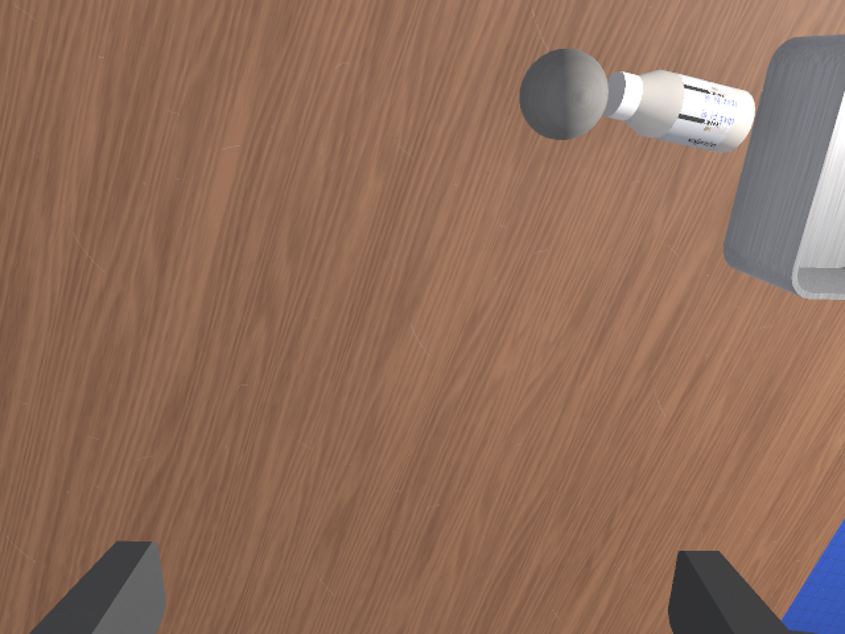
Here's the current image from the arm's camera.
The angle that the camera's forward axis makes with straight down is 25 degrees.
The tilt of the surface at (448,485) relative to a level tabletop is 0 degrees.
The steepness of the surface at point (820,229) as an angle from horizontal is 0 degrees.
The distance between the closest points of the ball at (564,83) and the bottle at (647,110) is 1 centimeter.
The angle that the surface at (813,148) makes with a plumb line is 0 degrees.
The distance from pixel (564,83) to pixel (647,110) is 7 centimeters.
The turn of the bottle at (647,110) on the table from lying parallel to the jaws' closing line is 11 degrees.
